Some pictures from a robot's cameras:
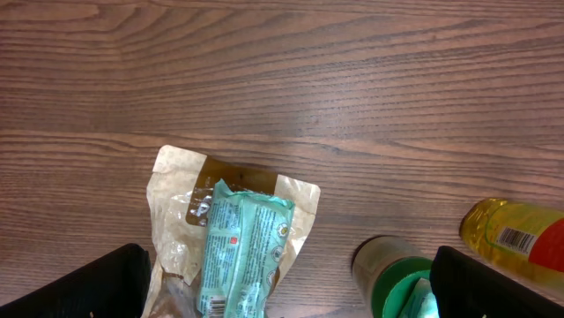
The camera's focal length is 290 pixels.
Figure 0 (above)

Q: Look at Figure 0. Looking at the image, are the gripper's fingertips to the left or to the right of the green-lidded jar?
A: left
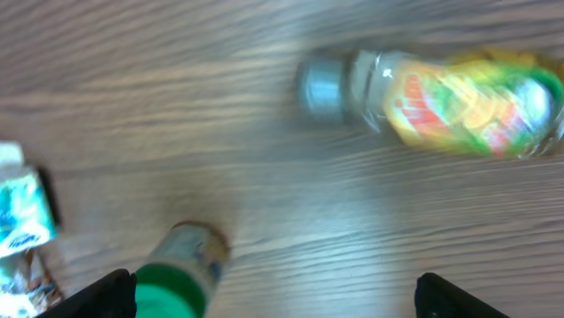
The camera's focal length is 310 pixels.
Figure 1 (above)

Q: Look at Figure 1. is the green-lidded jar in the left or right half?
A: left
